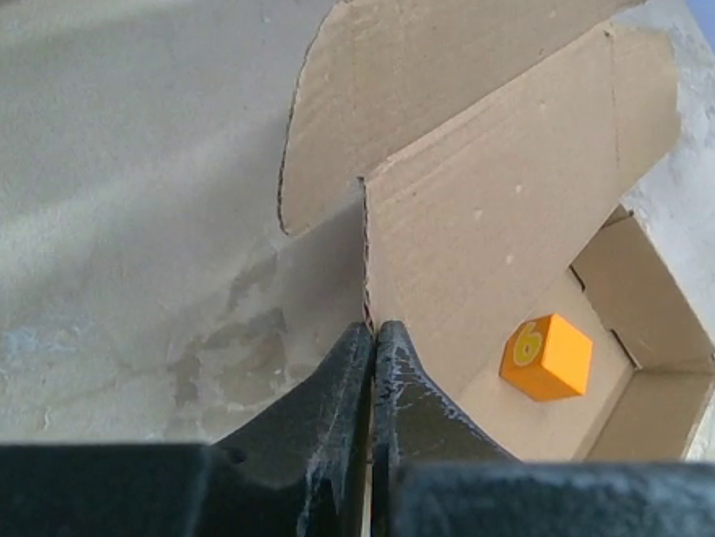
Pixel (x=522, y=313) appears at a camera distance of 245 millimetres.
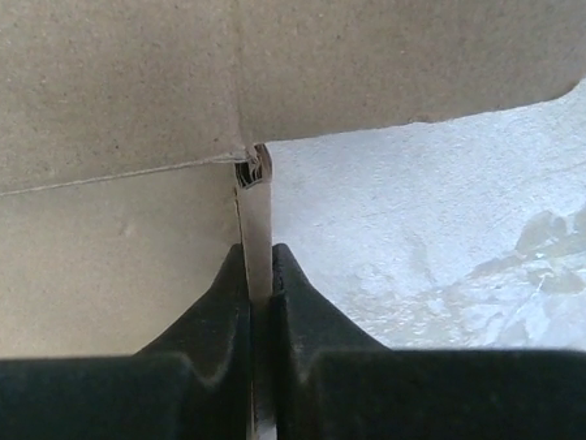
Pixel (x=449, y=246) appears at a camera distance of 178 millimetres.
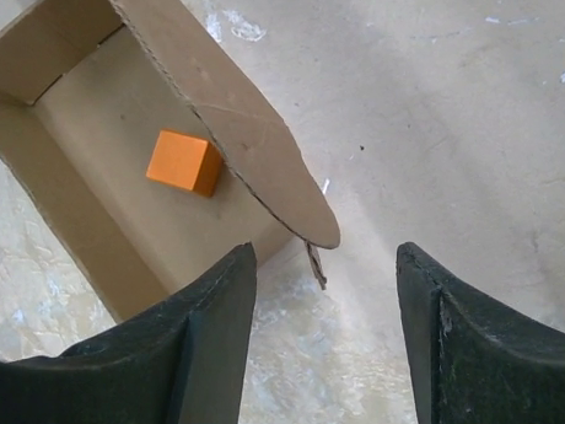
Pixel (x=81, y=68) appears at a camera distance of 325 millimetres.
